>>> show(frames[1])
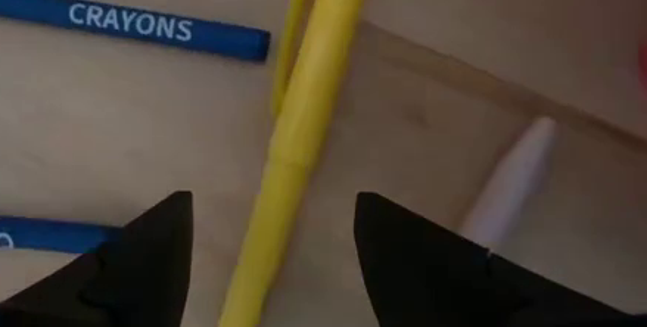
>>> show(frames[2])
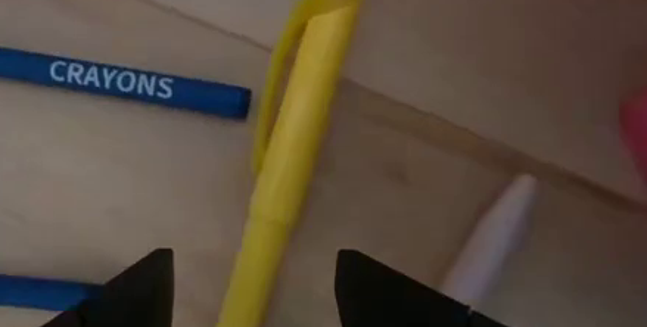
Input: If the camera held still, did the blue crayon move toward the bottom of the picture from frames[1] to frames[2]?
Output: yes
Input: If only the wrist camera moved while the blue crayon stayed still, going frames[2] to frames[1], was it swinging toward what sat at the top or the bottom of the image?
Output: the bottom
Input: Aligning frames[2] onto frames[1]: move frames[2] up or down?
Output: up
